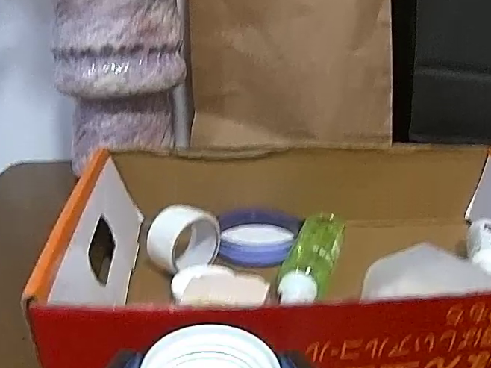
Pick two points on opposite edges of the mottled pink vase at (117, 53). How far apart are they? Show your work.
True size ≈ 12.0 cm
Endpoints: (55, 59), (180, 49)
Apparent size = √((180 − 55)² + (59 − 49)²) = 125 px
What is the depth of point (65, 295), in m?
0.257
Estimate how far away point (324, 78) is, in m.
0.526
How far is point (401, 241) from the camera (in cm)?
43.3
